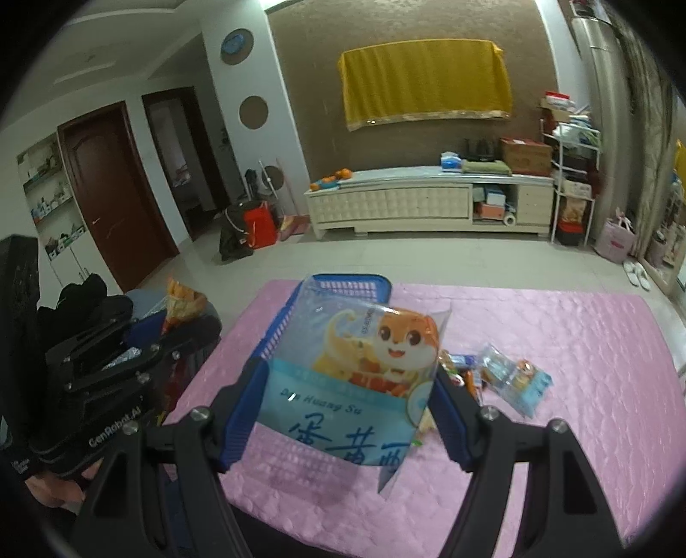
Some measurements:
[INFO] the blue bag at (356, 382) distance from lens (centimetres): 9.3
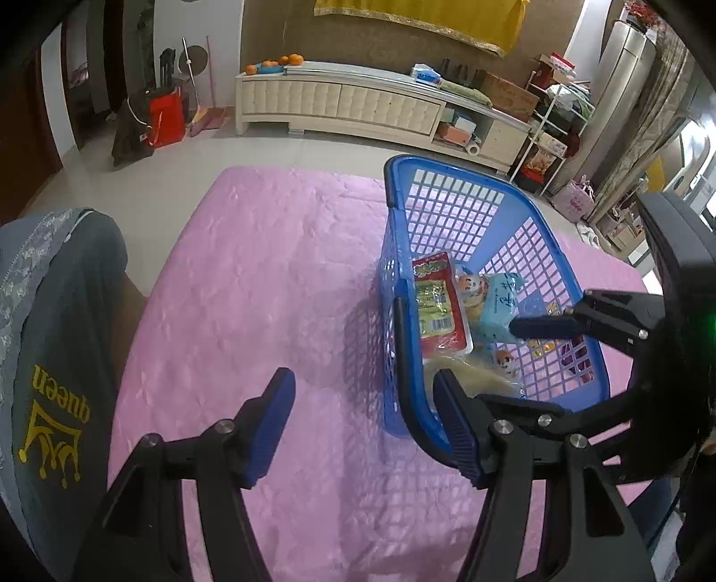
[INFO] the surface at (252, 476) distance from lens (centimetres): 6.1
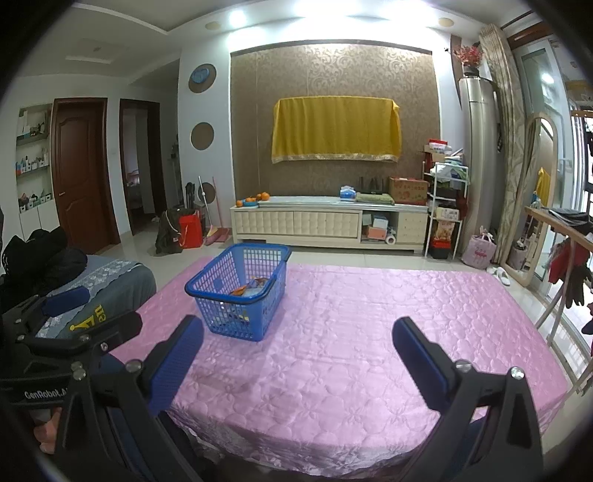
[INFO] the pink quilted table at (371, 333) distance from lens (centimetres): 45.2
